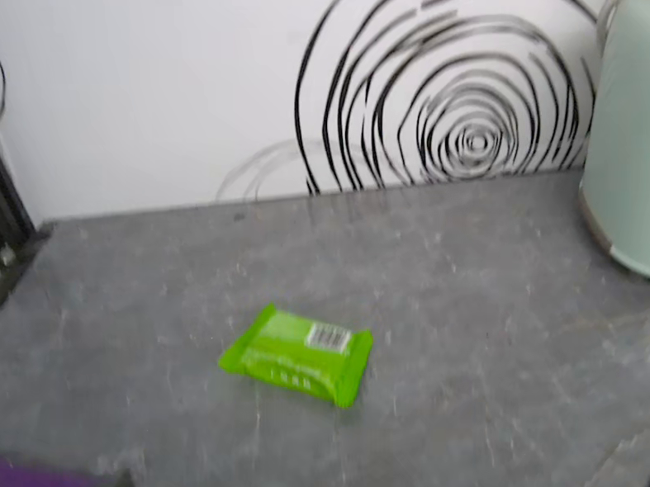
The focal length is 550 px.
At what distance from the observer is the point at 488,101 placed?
47.9 cm

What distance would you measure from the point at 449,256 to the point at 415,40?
17.5 cm

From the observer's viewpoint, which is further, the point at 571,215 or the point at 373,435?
the point at 571,215

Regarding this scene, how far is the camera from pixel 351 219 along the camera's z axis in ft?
1.513

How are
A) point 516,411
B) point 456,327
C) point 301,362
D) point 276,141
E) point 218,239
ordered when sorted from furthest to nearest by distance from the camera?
point 276,141 → point 218,239 → point 456,327 → point 301,362 → point 516,411

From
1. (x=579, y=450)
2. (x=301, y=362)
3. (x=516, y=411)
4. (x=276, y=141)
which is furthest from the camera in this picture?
(x=276, y=141)

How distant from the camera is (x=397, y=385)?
0.333 meters

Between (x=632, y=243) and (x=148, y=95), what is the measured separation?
0.393m

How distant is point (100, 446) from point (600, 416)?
0.903 feet

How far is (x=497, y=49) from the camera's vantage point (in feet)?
1.482

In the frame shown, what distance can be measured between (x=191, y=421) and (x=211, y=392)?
0.020 m

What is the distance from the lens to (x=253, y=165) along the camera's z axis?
1.698 feet

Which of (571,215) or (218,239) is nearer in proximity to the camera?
(571,215)

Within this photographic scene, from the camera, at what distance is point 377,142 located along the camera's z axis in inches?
19.81

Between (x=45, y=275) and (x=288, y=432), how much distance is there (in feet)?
0.817

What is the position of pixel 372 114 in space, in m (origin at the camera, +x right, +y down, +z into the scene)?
(0.045, -0.109, 0.488)

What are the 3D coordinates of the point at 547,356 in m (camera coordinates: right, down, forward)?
(0.136, 0.063, 0.329)

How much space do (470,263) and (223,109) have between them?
0.246 m

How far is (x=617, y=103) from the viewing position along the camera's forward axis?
12.75 inches

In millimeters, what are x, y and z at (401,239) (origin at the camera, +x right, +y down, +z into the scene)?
(62, -4, 430)

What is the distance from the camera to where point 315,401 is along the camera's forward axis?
33.3cm

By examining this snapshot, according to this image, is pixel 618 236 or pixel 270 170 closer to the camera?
pixel 618 236

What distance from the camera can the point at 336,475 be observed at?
0.298 m
